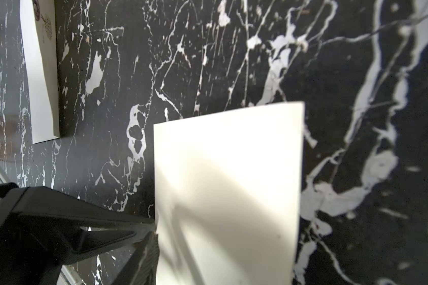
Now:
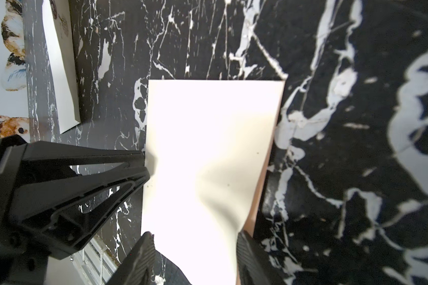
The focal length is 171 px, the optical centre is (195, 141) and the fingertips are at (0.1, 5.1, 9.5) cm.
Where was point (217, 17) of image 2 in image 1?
[237, 60]
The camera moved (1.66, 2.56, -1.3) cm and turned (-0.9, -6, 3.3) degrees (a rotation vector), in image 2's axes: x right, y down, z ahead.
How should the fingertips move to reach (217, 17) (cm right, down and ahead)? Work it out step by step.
In image 1: (237, 60)
Lens distortion: small
Corrected for the turn = (237, 60) rotated by (0.9, 6, -3.3) degrees = (252, 51)
Disparity in x = 252 - 217 = 35 px
Pixels from centre = 252 - 195 = 57 px
Depth = (focal length * move right - pixels from centre * move ahead) / disparity = (171 * 1.66 - 57 * (-1.3)) / 35 = (283.86 - (-74.1)) / 35 = 357.96 / 35 = 10.2 cm
Right of the camera: about 1.3 cm
Down from the camera: about -7.0 cm
Offset = (right, down, depth) - fingertips = (1.3, -7.0, 10.2) - (0.1, 5.1, 9.5) = (1.2, -12.1, 0.7) cm
Would closing now pinch that exact spot? no
